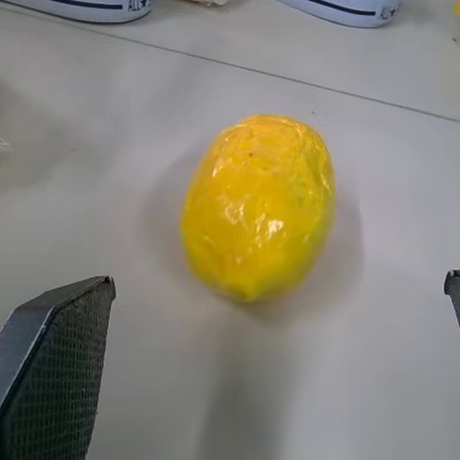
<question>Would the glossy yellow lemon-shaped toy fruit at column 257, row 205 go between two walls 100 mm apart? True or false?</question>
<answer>True.</answer>
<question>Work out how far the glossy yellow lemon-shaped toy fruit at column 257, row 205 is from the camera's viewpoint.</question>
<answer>Approx. 142 mm.</answer>
